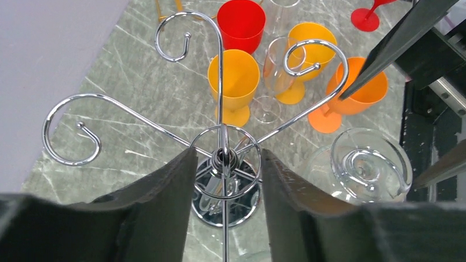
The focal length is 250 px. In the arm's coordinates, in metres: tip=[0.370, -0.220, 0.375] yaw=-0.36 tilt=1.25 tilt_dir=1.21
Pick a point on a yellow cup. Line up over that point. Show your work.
Yellow cup: pixel (241, 70)
Going straight down, the gripper lands at: (234, 199)
Error right in the picture ≈ 0.011 m
Error up in the picture ≈ 0.208 m
Picture right, in the arm's axes = (cos(yaw), sin(yaw)) = (cos(-0.36), sin(-0.36)) = (0.936, -0.352)
Picture up, in the arm's axes = (-sin(yaw), cos(yaw)) = (0.352, 0.936)
Move = error right · picture right + error up · picture up = 0.011 · (0.936, -0.352) + 0.208 · (0.352, 0.936) = (0.084, 0.191) m
New position = tip + move = (0.370, -0.220) + (0.084, 0.191) = (0.454, -0.029) m
Length of the move = √(0.084² + 0.191²) = 0.209 m
Already lined up (within 0.02 m)? 0.209 ≥ 0.02, so no
